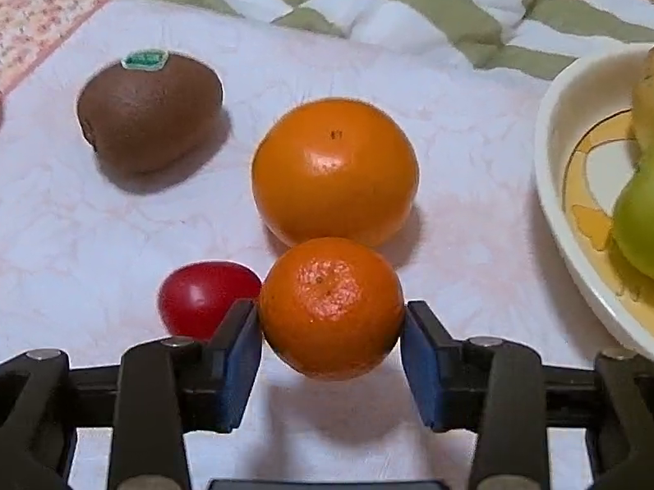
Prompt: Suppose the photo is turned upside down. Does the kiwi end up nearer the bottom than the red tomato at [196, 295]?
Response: Yes.

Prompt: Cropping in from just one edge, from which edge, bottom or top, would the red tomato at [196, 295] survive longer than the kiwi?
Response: Top.

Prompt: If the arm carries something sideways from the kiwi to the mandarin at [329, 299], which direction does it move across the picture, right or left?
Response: Right.

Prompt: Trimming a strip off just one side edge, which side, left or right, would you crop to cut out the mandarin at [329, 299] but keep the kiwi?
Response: Right.

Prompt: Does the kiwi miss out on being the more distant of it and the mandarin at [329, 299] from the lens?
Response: No.

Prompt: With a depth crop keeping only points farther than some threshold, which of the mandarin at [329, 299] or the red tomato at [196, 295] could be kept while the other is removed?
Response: The red tomato.

